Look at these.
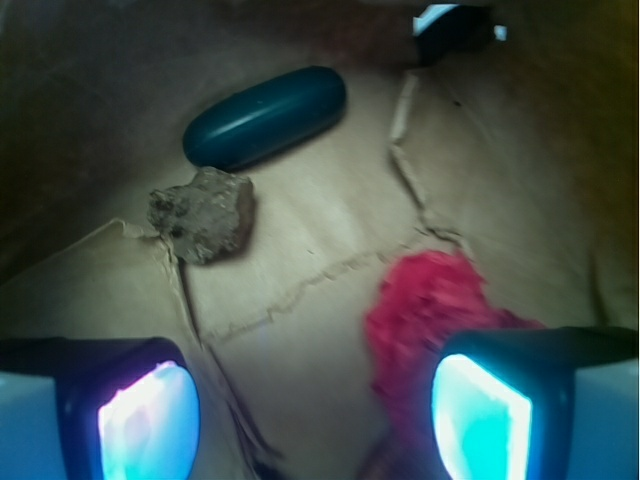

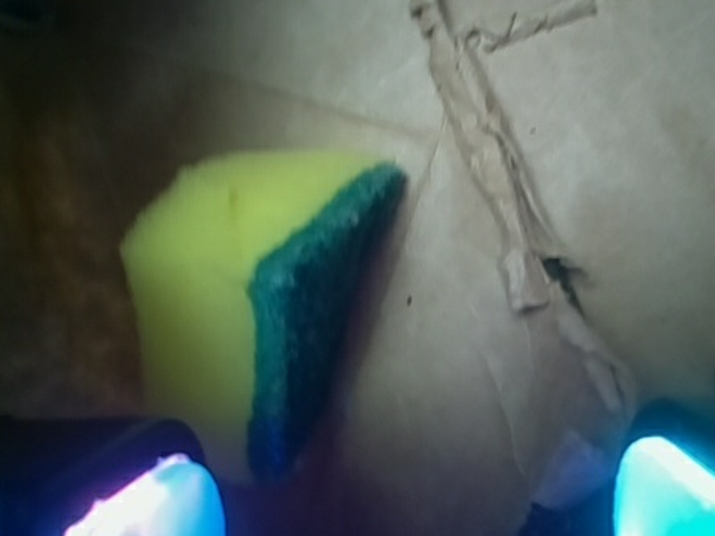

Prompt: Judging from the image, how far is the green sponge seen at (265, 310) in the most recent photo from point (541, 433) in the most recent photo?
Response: approximately 5.2 centimetres

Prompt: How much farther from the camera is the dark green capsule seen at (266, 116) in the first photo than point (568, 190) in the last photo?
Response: 3.3 centimetres

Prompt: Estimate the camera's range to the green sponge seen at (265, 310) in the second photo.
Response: approximately 7.6 centimetres

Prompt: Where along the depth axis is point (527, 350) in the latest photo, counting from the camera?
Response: approximately 9.1 centimetres

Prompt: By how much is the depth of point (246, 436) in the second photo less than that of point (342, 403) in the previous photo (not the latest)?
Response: 3.4 centimetres

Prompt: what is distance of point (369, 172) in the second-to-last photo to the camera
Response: approximately 14.3 centimetres

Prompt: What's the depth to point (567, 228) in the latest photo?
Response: approximately 9.7 centimetres

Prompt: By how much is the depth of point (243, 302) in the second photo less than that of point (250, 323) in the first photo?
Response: 5.0 centimetres

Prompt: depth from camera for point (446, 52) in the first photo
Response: approximately 14.9 centimetres

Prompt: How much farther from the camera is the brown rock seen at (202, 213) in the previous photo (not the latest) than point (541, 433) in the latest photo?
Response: 2.4 centimetres

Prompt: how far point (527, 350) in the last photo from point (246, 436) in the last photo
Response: approximately 5.0 centimetres

